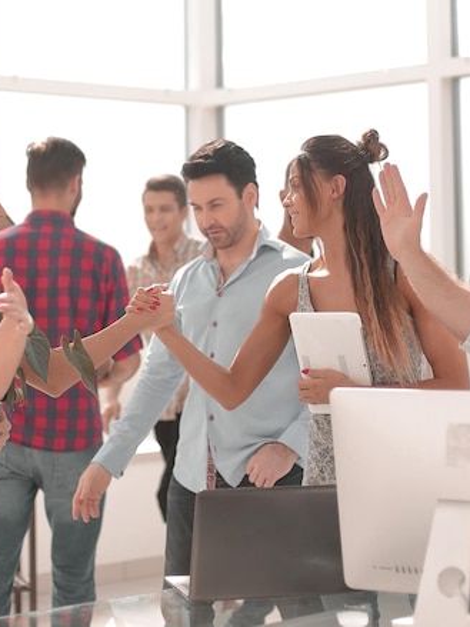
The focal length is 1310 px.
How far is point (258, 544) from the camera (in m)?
2.54
